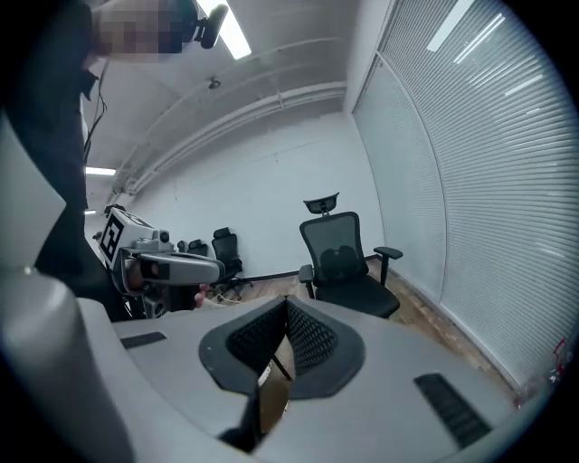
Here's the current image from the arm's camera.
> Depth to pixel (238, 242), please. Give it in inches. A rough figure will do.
96 inches
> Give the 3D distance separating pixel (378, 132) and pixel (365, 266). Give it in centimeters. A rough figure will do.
150 centimeters
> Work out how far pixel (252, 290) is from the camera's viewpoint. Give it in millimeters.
2173 millimeters
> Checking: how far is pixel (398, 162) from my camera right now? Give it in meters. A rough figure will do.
1.09 meters
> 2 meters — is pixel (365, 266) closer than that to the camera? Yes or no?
yes
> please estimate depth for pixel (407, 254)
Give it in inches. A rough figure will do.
51 inches
